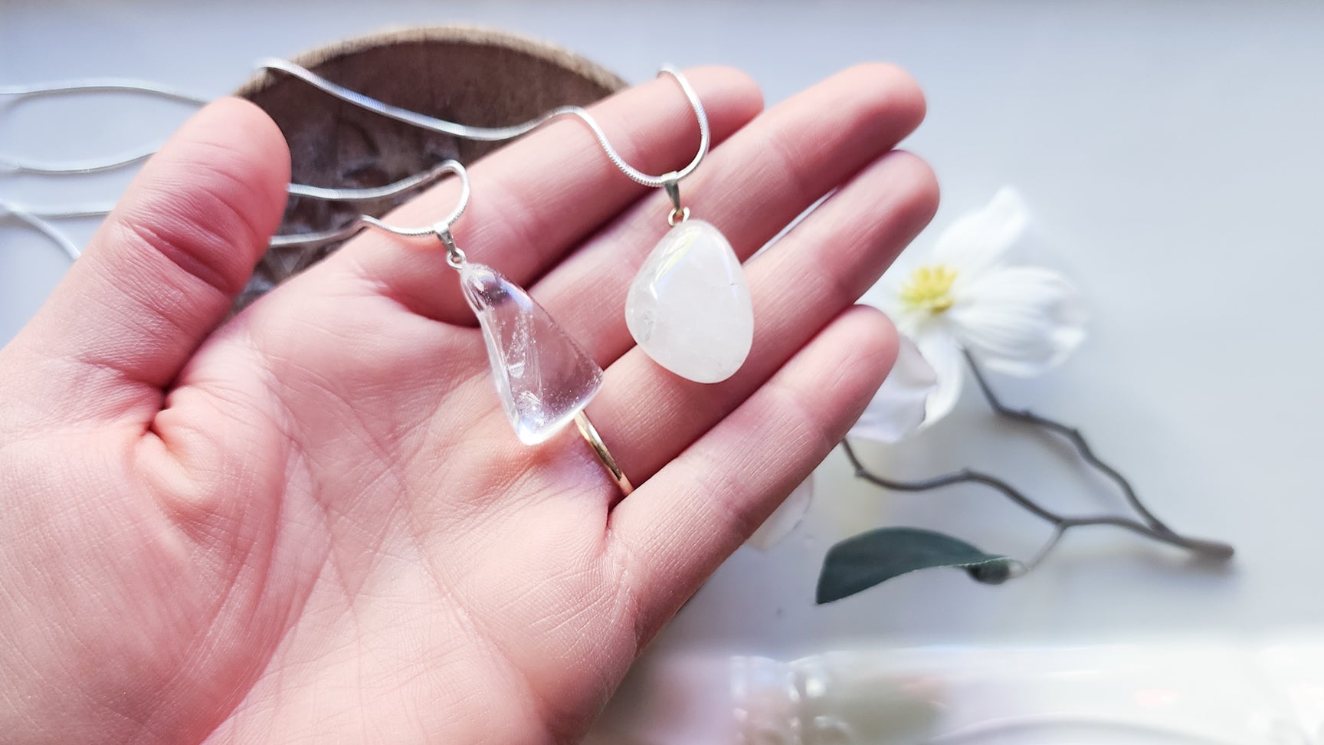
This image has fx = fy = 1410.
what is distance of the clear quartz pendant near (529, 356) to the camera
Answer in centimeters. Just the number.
19.0
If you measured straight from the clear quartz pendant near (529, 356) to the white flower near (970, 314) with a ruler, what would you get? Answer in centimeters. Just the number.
7.3
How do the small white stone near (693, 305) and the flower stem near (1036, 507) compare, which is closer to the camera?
small white stone
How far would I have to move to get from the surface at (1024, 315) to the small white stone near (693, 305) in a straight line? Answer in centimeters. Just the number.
5.9
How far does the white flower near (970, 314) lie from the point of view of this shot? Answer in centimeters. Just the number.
21.9
